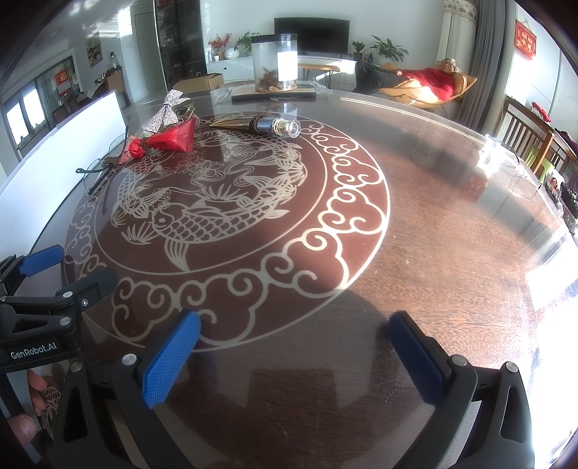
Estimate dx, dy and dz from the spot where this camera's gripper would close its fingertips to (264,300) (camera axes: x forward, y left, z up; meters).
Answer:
(-0.008, 0.017, 0.007)

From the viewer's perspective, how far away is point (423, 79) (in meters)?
1.135

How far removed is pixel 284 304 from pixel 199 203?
11.0 cm

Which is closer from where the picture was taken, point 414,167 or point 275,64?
point 414,167

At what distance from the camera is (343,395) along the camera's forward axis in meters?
0.090

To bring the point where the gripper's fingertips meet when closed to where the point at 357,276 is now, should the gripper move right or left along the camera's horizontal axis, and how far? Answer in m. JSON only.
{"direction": "right", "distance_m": 0.038}

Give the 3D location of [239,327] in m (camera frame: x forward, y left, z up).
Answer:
(0.112, 0.028, -0.042)

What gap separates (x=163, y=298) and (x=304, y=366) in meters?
0.093

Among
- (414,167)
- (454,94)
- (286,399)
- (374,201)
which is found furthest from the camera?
(454,94)

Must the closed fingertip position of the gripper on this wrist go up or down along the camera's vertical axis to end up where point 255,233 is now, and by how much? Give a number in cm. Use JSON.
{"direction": "up", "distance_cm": 4.6}

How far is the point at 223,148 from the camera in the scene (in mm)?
222

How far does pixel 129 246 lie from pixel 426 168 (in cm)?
30.2

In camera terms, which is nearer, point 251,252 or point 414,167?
point 251,252

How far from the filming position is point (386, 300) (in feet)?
0.396

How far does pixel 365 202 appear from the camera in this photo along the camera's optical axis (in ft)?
0.552

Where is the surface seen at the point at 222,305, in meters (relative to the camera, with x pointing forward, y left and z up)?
(0.119, 0.040, -0.032)

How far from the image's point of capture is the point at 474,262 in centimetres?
13.4

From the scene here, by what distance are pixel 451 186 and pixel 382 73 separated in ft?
5.349

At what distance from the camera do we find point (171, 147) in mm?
216

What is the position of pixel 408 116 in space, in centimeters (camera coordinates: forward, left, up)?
(31.3, -21.0, 24.0)

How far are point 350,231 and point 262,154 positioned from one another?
0.411 feet

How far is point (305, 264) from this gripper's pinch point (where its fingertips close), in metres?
0.028

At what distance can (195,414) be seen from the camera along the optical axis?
8.2 cm

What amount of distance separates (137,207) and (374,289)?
0.208m

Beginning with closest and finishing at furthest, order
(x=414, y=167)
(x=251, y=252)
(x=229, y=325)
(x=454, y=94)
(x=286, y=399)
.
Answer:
(x=286, y=399) < (x=229, y=325) < (x=251, y=252) < (x=414, y=167) < (x=454, y=94)

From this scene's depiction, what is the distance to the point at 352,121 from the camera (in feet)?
0.893

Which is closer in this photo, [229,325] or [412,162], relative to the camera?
[229,325]
